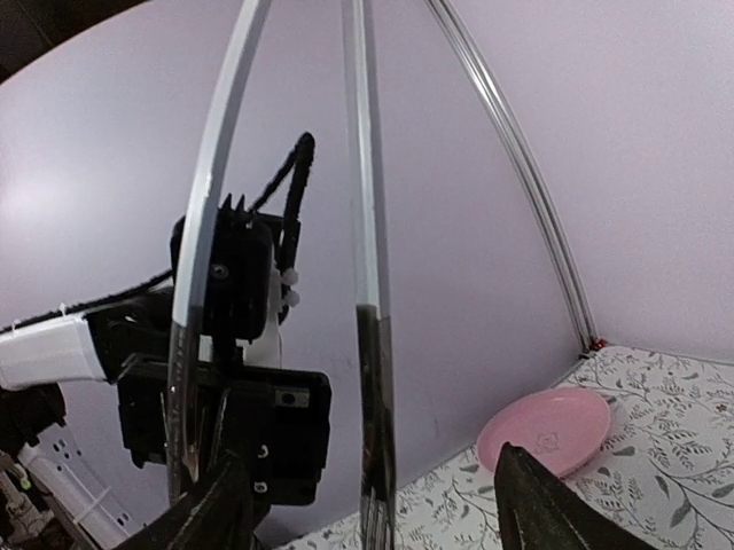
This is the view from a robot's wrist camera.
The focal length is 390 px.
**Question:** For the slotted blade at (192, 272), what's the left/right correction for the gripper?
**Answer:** 0.062 meters left.

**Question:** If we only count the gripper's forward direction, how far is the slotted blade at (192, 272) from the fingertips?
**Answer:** About 0.052 meters.

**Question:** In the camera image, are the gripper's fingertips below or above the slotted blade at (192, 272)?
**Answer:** Below.

